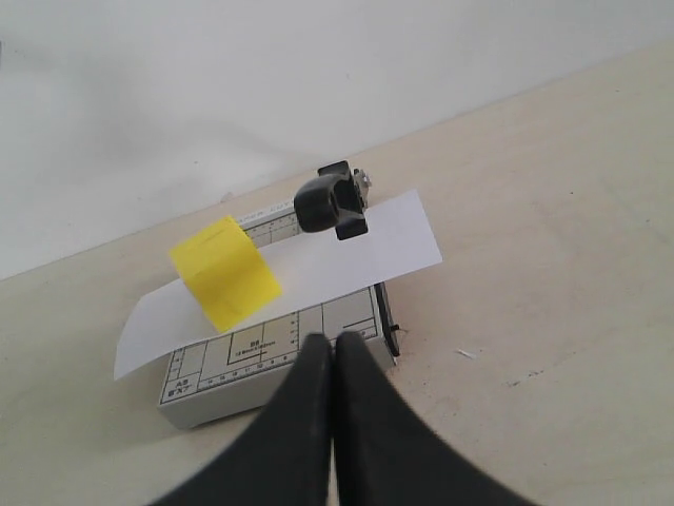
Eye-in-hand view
Input: Which of the two, the spot at column 460, row 410 or the spot at column 226, row 56, is further from the camera? Tell me briefly.
Output: My answer is the spot at column 226, row 56.
Input: Say how much deeper the spot at column 83, row 242 sits than the spot at column 638, row 296. Tell me briefly.
Output: 15.8 in.
Input: I want the depth gap: how far behind the spot at column 207, row 380 is the spot at column 115, row 409? Tell me briefly.
Output: It's 2.8 in deeper.
Input: Give me the depth of the spot at column 21, row 332. Tell me briefly.
Output: About 24.9 in from the camera.
Input: need distance the spot at column 226, row 56 to the spot at column 83, row 242
Tell me briefly.
Output: I get 14.1 in.
